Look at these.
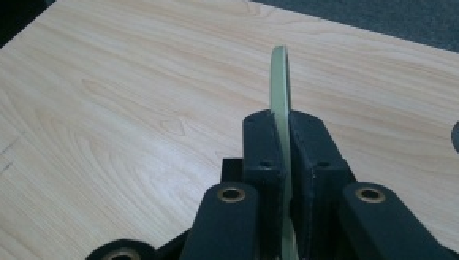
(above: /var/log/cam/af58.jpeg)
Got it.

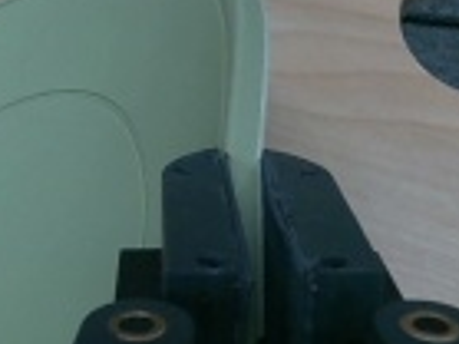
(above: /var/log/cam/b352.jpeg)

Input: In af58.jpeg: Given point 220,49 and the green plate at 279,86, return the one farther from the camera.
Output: point 220,49
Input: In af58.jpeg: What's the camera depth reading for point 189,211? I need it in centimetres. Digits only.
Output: 28.9
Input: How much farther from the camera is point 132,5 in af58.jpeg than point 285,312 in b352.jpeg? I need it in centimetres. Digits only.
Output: 37.3
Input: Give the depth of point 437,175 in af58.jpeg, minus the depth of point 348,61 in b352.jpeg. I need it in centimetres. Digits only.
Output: 6.1
